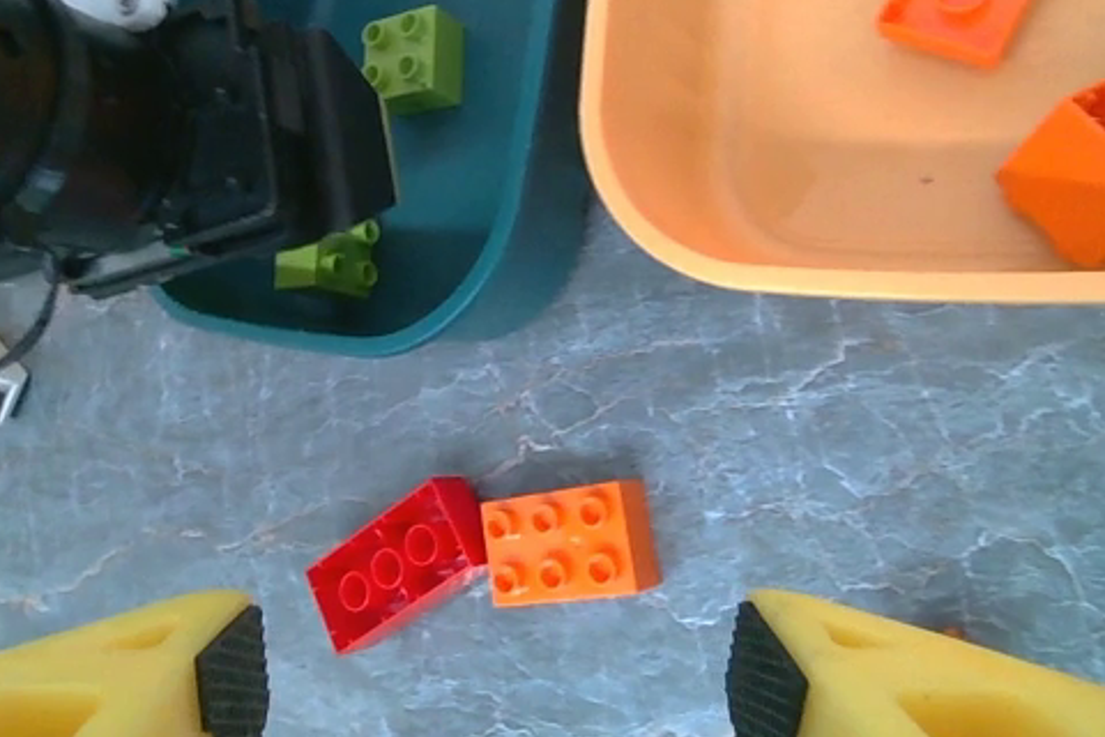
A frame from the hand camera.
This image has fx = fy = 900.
Query: How wide must the gripper open to fit around the red lego @ (420, 551)? Roughly is fine.
Result: roughly 0.03 m
Query: How wide must the gripper open to fit around the small orange brick @ (578, 542)? Roughly is fine.
Result: roughly 0.03 m
Query: how long the small orange brick @ (578, 542) in real life
Roughly is fine.
Result: roughly 0.05 m
